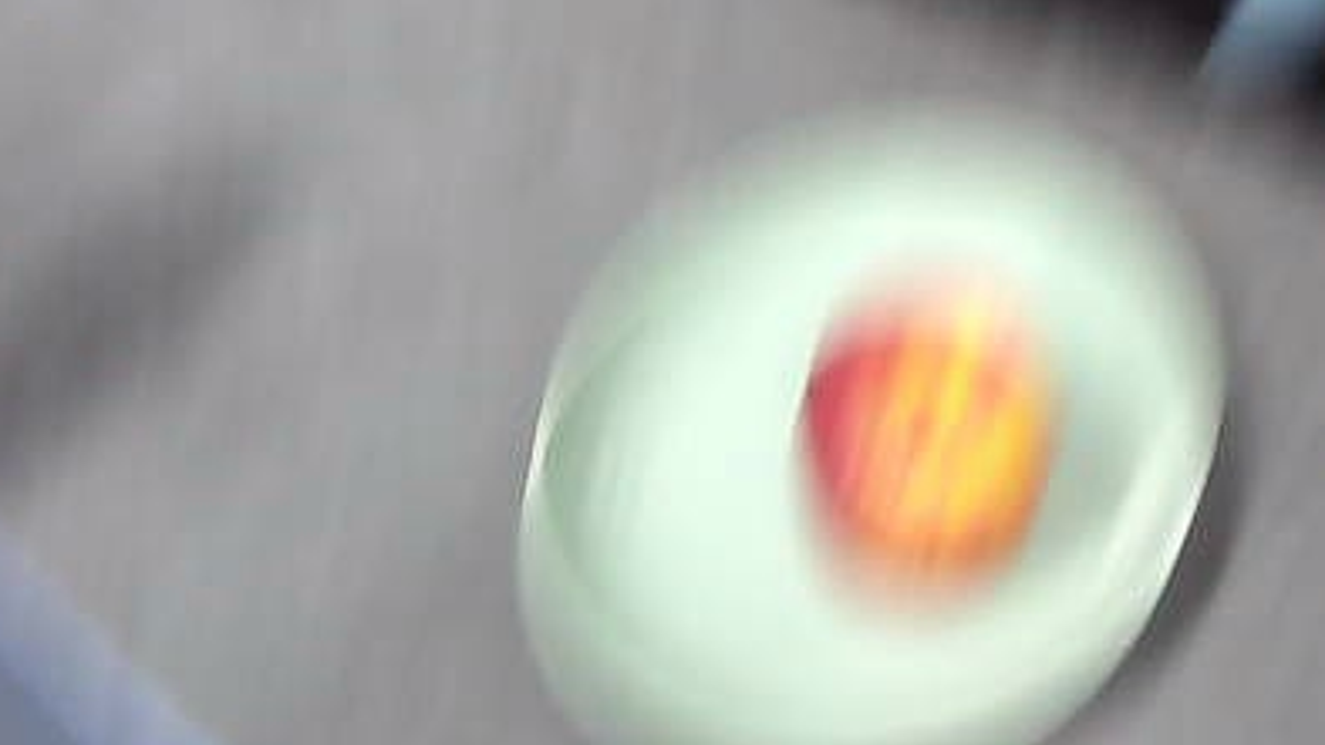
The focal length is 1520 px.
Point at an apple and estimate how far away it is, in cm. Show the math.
Position in the image: (925, 429)
Opposite edges: (928, 298), (928, 588)
Span in pixels = 588 - 298 = 290 px
Actual span: about 7.8 cm
Depth = focal length * actual span / span in pixels = 1520 * 7.8 / 290 = 40.9 cm
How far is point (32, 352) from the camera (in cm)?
55.2
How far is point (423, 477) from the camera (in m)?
0.493
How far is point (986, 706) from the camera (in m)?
0.419
